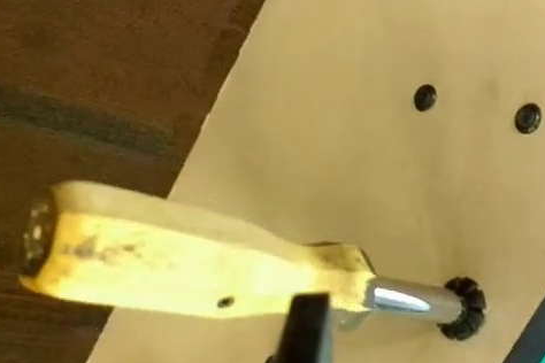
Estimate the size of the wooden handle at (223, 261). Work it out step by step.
True size: about 12.4 cm
Endpoints: (26, 233), (369, 282)
Apparent size = sqrt((369 - 26)^2 + (282 - 233)^2) = 346 px
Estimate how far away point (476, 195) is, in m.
0.394
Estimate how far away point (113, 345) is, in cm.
60.9
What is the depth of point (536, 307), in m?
0.360
